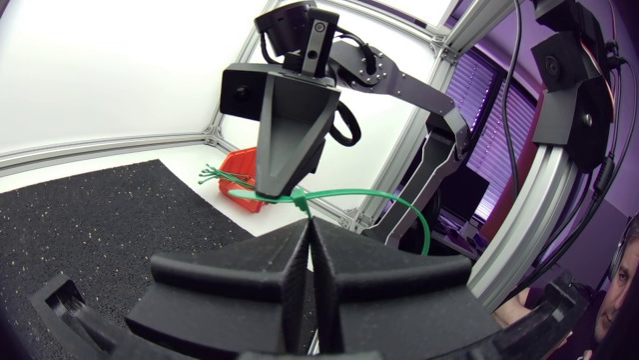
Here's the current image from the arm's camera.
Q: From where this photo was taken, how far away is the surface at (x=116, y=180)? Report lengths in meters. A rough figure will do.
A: 0.39 m
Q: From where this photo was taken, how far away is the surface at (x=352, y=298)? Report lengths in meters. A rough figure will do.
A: 0.04 m
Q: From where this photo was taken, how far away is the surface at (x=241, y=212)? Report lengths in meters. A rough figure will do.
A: 0.59 m
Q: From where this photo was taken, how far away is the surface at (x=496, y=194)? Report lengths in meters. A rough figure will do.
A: 2.06 m
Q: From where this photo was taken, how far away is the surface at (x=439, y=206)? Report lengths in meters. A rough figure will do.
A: 0.78 m
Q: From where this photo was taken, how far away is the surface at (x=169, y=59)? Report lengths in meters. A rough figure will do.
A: 0.56 m
